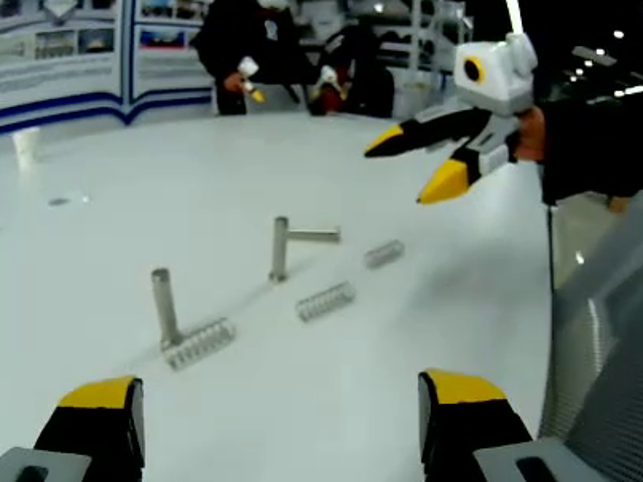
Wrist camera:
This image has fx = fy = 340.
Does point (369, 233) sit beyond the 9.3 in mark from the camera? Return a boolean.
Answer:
true
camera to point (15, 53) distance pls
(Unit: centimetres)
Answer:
108.8 cm or so.
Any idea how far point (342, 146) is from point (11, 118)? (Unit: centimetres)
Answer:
The distance is about 192.4 cm.
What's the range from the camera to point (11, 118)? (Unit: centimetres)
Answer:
Depth: 124.9 cm.
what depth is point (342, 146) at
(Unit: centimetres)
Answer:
The camera is 88.7 cm from point (342, 146).
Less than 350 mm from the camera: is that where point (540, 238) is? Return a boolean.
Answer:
false
